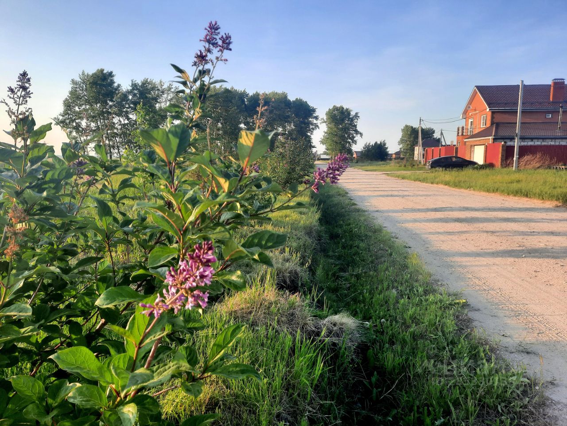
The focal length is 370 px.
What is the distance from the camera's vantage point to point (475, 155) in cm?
3000

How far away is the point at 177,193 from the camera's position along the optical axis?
1.00 metres

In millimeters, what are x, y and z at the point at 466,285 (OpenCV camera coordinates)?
(2357, 934, 4766)

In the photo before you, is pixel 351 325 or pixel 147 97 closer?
pixel 351 325

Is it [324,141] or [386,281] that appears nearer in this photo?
[386,281]

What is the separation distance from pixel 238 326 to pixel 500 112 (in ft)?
120

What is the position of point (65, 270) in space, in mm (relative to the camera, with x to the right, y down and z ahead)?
(-879, 231, 1488)

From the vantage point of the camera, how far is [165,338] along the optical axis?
146 cm

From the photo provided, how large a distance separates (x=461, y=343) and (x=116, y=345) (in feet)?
9.84

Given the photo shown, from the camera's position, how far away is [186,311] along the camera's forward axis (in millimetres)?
2984

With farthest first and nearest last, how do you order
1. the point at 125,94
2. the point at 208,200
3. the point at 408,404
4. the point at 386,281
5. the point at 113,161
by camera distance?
the point at 125,94
the point at 386,281
the point at 408,404
the point at 113,161
the point at 208,200

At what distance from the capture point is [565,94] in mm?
31562

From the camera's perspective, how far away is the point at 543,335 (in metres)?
3.50

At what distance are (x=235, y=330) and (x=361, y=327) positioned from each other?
262cm

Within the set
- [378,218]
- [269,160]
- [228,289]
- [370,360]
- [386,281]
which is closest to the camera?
[370,360]

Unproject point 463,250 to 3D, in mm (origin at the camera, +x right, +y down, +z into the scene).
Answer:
(3109, 640, 6395)

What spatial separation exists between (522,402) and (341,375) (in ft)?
4.14

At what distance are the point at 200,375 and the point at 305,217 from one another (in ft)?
21.5

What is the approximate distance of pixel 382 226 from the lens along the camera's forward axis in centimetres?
827

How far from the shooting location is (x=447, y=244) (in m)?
6.77

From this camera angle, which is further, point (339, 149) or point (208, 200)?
point (339, 149)

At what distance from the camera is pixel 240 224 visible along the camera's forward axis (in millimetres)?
1307

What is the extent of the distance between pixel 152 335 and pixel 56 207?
0.76 m
